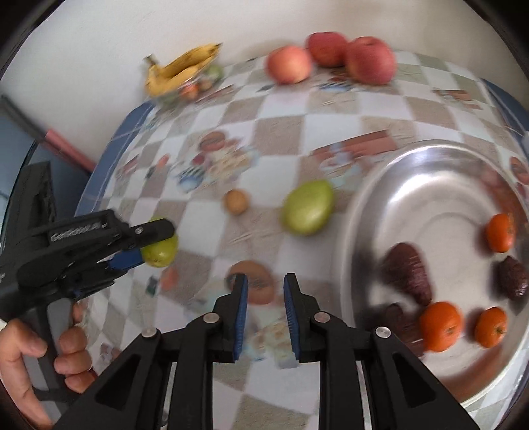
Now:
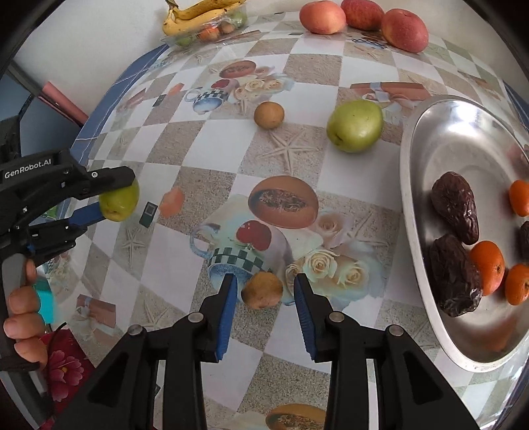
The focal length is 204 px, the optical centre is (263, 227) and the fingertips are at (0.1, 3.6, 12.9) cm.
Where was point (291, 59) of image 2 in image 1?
[258, 126]
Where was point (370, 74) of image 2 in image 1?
[331, 133]
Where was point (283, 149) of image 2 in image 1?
[249, 234]
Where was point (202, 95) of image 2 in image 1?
[184, 173]
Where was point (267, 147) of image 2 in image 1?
[236, 232]
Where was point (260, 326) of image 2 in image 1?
[239, 375]
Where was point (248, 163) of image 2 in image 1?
[222, 248]
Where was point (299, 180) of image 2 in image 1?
[260, 264]
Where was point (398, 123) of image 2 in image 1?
[355, 189]
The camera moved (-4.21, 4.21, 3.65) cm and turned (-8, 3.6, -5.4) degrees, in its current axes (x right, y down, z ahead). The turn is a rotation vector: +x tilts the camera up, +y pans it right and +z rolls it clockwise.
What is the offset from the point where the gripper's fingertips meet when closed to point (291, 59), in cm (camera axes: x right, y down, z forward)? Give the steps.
Same point in image 1: (258, 126)
Lens distortion: too large to triangulate
Estimated depth ≈ 18.4 cm
Right of the camera ≈ 3.5 cm
Down from the camera ≈ -20.5 cm
From the fingertips = (right, down, depth) - fingertips = (3.5, -20.5, 18.4) - (0.1, 3.6, 12.9) = (3.4, -24.1, 5.5) cm
Between the fingers? no
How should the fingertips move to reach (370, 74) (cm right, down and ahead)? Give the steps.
Same point in image 1: (331, 133)
Lens distortion: too large to triangulate
Estimated depth ≈ 15.0 cm
Right of the camera ≈ 11.6 cm
Down from the camera ≈ -16.6 cm
From the fingertips = (right, down, depth) - fingertips = (11.6, -16.6, 15.0) - (0.1, 3.6, 12.9) = (11.5, -20.2, 2.1) cm
Between the fingers? no
